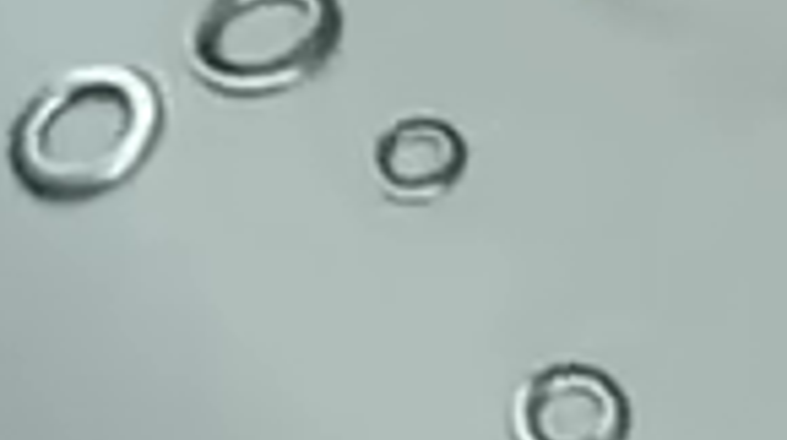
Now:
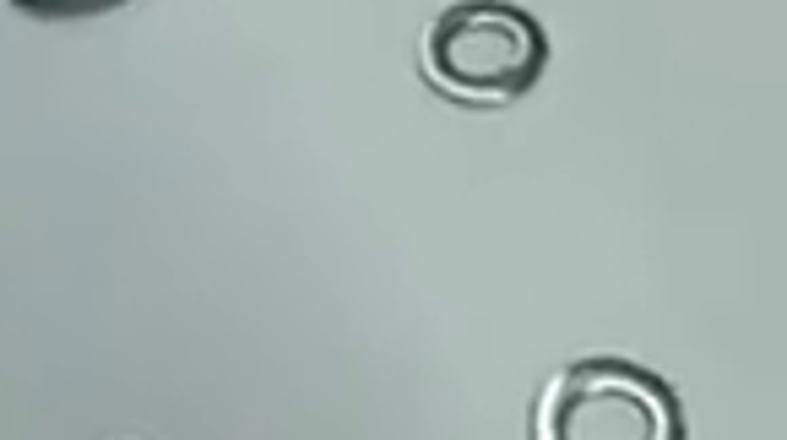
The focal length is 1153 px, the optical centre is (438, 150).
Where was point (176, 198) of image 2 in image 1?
[201, 322]
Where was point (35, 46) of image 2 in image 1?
[55, 228]
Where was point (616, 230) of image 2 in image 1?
[546, 272]
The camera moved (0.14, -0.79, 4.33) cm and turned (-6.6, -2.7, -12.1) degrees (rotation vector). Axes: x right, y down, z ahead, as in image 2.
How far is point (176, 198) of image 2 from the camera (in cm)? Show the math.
Same point in image 1: (201, 322)
Lens distortion: small
Corrected for the turn = (201, 322) rotated by (6.6, 2.7, 12.1) degrees = (242, 141)
Disparity in x = 242 - 176 = 66 px
Pixels from centre = 242 - 438 = -196 px
Depth = (focal length * move right - pixels from centre * move ahead) / disparity = (1153 * 0.14 - (-196) * 4.33) / 66 = (161.42 - (-848.68)) / 66 = 1010.1 / 66 = 15.3 cm
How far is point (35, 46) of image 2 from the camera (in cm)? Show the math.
Same point in image 1: (55, 228)
Lens distortion: too large to triangulate
Depth ≈ 17.9 cm
